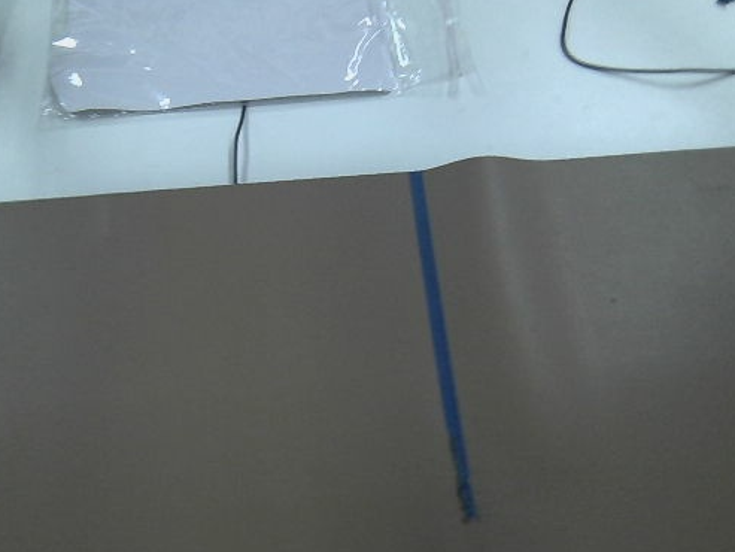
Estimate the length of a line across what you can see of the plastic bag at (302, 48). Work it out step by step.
Real size ≈ 40.5 cm
Edge pixels: (54, 48), (459, 48)
Size in the image = 459 − 54 = 405 px
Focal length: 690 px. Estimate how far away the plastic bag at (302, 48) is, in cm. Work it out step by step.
Depth = focal length × real size / size in the image = 690 × 40.5 / 405 = 69.0 cm
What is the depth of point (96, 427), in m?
0.460
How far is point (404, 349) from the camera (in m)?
0.466
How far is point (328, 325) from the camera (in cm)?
47.6
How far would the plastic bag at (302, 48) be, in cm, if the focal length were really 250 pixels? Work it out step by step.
Depth = focal length × real size / size in the image = 250 × 40.5 / 405 = 25.0 cm
